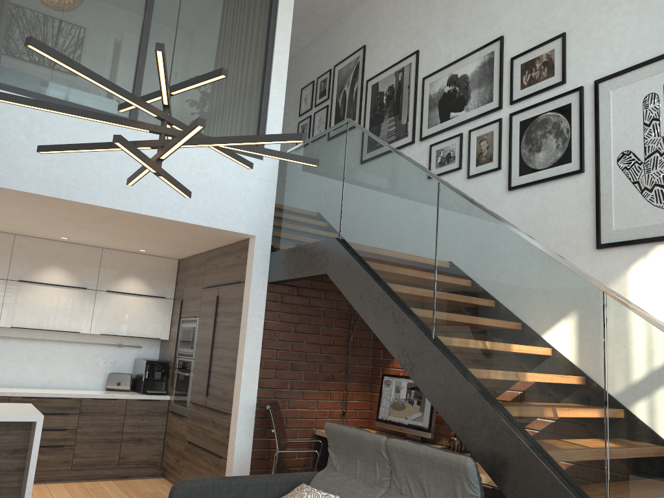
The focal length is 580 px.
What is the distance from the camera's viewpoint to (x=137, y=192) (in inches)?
179

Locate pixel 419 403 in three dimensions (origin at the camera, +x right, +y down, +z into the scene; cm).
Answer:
(72, 127, 473)

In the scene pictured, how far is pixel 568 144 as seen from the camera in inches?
161

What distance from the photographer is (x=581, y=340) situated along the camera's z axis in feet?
8.25

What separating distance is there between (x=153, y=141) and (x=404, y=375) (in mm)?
3711

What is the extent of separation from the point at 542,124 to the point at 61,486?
5372 mm

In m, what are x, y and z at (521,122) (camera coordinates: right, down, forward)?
(1.48, -0.99, 4.49)

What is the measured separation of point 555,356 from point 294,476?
1853 mm

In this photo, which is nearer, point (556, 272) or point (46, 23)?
point (556, 272)

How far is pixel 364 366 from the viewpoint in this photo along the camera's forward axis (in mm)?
5567

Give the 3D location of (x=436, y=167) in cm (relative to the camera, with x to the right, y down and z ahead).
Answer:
(95, -74, 525)

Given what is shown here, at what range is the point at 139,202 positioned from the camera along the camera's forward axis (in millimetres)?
4558

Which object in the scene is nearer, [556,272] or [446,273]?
[556,272]

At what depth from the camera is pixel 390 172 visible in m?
3.90

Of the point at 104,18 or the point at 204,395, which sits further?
the point at 204,395

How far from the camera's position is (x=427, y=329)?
3.34 metres

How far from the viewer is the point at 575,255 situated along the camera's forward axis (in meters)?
3.92

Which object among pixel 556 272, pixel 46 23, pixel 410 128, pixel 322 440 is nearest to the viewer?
pixel 556 272

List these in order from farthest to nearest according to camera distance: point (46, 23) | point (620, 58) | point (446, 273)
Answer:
point (46, 23) → point (620, 58) → point (446, 273)

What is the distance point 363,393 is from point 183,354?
2.02 meters

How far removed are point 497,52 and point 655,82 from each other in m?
1.49

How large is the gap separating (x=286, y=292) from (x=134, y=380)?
8.38ft

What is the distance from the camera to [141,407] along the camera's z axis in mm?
6126
